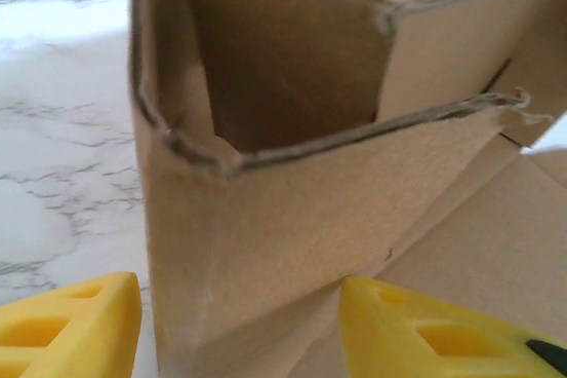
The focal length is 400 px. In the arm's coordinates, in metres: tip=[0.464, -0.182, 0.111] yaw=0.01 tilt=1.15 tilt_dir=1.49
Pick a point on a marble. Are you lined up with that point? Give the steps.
Marble: at (28, 208)
Spot straight below the gripper: (241, 296)
Gap right in the picture ≈ -0.089 m
Gap up in the picture ≈ 0.068 m
Picture right, in the arm's axes = (cos(yaw), sin(yaw)) = (cos(0.01), sin(0.01)) = (1.000, 0.010)
Picture up, in the arm's axes = (-sin(yaw), cos(yaw)) = (-0.010, 1.000)
Move = gap right × picture right + gap up × picture up = -0.089 × (1.000, 0.010) + 0.068 × (-0.010, 1.000) = (-0.090, 0.067) m
Target = tip + move = (0.464, -0.182) + (-0.090, 0.067) = (0.374, -0.115) m
Length of the move = √((-0.090)² + 0.067²) = 0.112 m
Lined up (within 0.02 m)? 0.112 ≥ 0.02, so no
